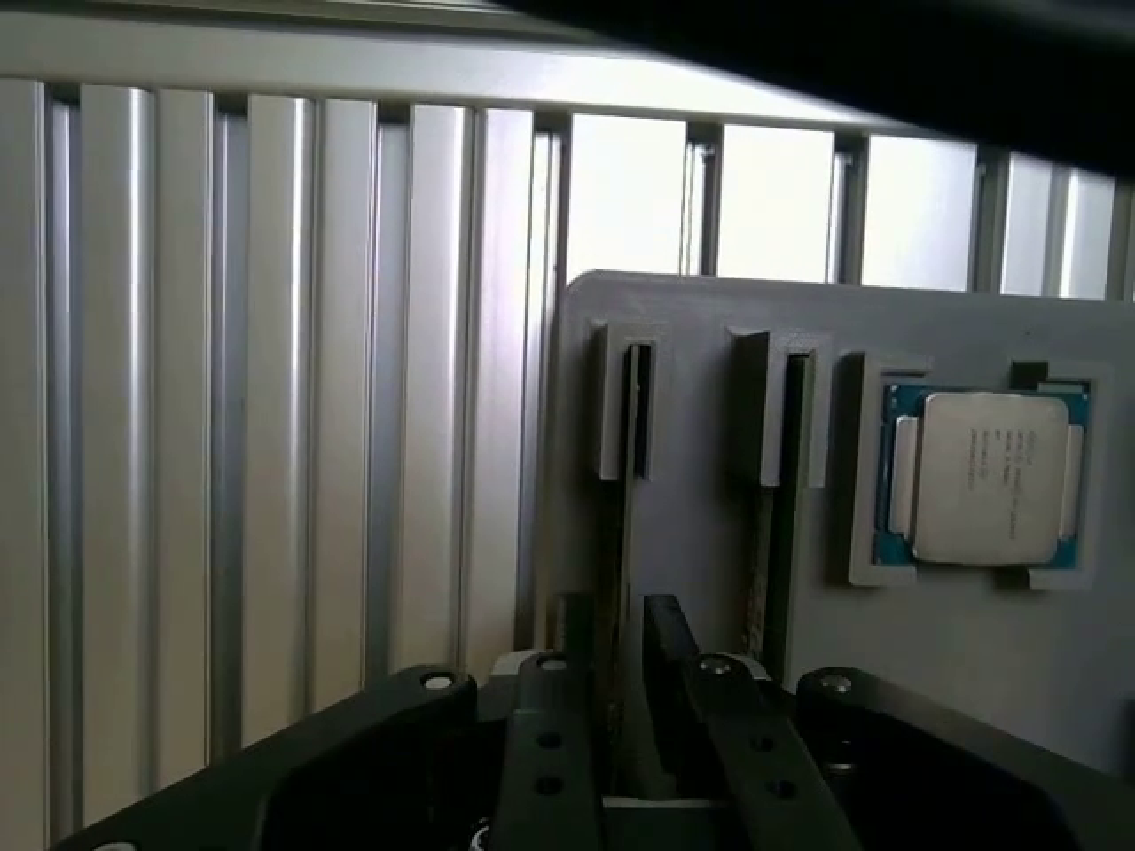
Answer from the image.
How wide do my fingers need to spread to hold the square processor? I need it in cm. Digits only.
5.1

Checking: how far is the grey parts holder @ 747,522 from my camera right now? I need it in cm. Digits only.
18.1

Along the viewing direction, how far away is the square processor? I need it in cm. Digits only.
17.0

